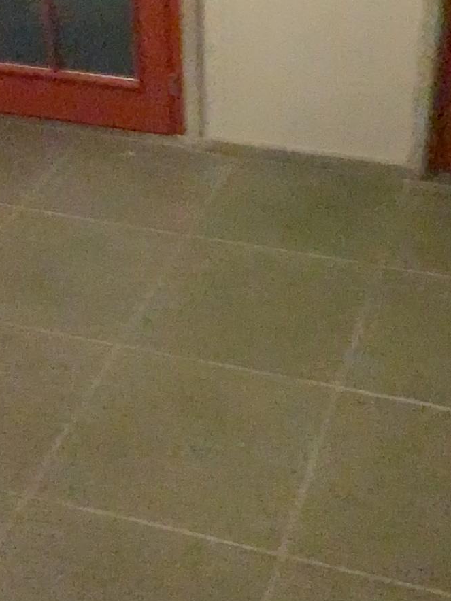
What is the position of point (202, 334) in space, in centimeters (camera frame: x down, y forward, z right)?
(11, 360, -8)

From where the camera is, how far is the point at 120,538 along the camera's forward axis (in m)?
2.91

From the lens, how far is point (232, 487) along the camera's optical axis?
305 cm

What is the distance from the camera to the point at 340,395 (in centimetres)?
334

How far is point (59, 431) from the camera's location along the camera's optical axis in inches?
127

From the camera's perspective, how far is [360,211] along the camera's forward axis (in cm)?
417

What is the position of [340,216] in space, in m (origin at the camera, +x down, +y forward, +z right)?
(-0.32, 4.15, 0.44)

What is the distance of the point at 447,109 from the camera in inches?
166

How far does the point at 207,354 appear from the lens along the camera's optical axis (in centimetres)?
351

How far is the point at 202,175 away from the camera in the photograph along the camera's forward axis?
4.39 metres

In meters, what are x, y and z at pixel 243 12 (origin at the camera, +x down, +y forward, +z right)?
(-1.11, 4.16, 0.07)

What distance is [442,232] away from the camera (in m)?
4.06
